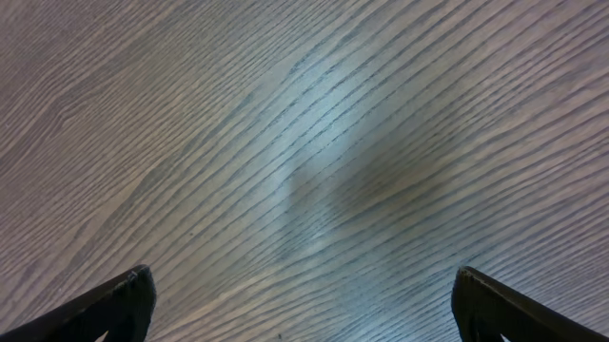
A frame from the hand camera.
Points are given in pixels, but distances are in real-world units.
<question>Pixel (264, 224) is how far from pixel (218, 33)?</question>
<answer>5.9 inches.</answer>
<question>At what distance from the camera does pixel (218, 33) appear?</question>
<answer>9.2 inches.</answer>
<question>Estimate how far from the lens pixel (193, 174) is.</question>
<answer>9.8 inches.</answer>
<question>Does pixel (236, 203) sit beyond the 7.6 inches mark from the camera? True or false?</question>
<answer>True.</answer>
<question>Is pixel (119, 257) at less than 6 inches from the camera? True or false?</question>
<answer>False.</answer>
<question>Determine the distance from pixel (236, 203) to pixel (163, 311).</question>
<answer>4.7 inches.</answer>
<question>Checking: how far is pixel (264, 224) from my camera right now?</question>
<answer>9.6 inches.</answer>
